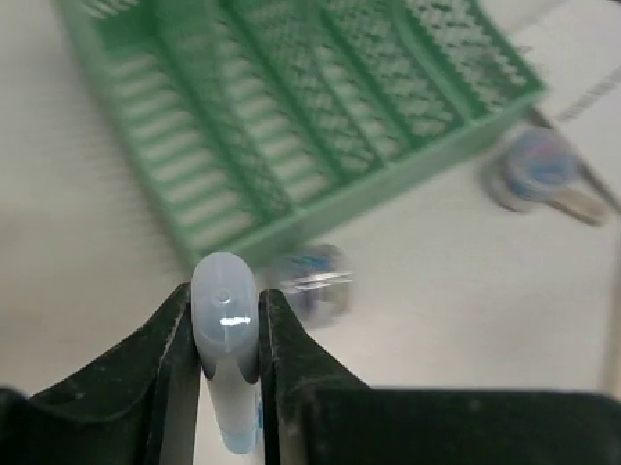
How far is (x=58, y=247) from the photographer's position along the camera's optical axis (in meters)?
0.444

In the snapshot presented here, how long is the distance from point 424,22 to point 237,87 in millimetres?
196

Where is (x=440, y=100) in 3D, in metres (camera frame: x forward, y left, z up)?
(0.547, -0.125, 0.129)

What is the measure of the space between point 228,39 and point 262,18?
0.057m

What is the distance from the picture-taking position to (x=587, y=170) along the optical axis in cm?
55.1

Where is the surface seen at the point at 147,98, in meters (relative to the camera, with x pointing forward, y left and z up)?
(0.504, 0.154, 0.127)

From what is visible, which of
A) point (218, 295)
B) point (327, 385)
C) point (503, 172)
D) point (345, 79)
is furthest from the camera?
point (345, 79)

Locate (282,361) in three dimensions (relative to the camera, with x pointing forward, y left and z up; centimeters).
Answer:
(9.2, 0.5, -2.2)

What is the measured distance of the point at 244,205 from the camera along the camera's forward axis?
0.482 metres

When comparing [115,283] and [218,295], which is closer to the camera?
[218,295]

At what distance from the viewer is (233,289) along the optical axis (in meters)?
0.116

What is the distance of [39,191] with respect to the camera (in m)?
0.458

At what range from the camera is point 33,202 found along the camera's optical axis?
17.84 inches

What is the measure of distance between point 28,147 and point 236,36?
0.747 ft

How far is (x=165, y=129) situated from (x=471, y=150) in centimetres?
28.2

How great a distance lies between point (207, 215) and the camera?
476 millimetres

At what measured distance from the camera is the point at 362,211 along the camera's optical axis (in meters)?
0.485

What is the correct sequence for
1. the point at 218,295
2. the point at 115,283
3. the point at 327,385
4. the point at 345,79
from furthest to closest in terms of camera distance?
the point at 345,79 → the point at 115,283 → the point at 218,295 → the point at 327,385

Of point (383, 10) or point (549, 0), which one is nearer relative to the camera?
point (383, 10)

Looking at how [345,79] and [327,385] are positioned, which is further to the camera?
[345,79]

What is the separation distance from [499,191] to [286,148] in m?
0.198

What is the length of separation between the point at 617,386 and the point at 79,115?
52.4 centimetres

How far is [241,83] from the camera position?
527 mm
